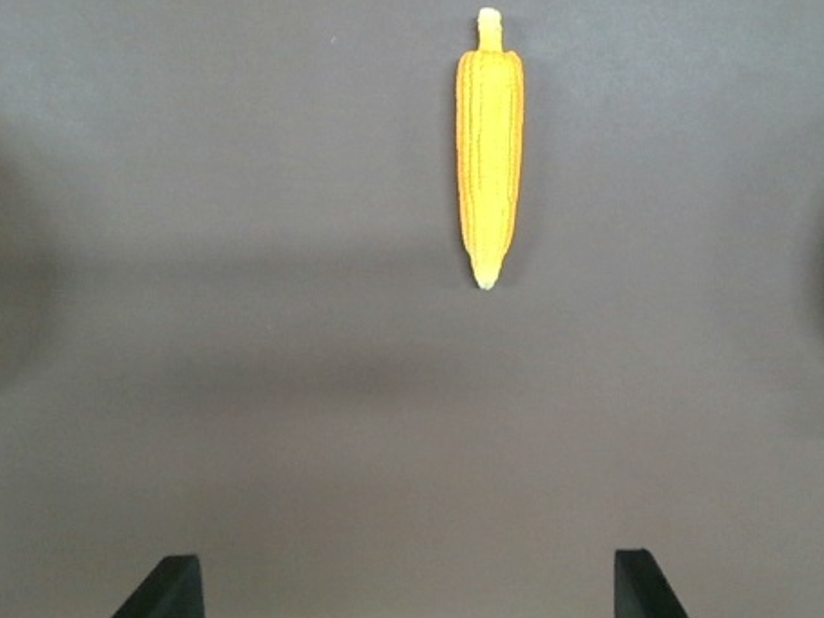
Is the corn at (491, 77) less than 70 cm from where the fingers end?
Yes.
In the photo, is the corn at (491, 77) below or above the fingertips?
Above.
